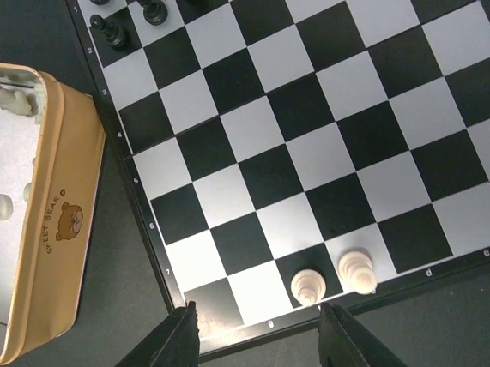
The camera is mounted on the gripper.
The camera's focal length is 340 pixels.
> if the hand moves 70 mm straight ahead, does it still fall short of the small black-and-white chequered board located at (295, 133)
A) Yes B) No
A)
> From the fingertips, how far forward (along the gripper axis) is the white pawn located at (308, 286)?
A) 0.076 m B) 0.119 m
A)
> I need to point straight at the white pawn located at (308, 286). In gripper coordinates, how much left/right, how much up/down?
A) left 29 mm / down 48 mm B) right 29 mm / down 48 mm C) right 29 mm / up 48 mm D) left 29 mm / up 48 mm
B)
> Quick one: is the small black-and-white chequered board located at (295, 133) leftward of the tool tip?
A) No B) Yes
A)
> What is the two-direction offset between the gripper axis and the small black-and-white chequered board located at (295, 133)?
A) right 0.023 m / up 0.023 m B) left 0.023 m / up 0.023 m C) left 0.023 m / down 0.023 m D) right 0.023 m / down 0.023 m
A)
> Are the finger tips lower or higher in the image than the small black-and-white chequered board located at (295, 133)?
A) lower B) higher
A)
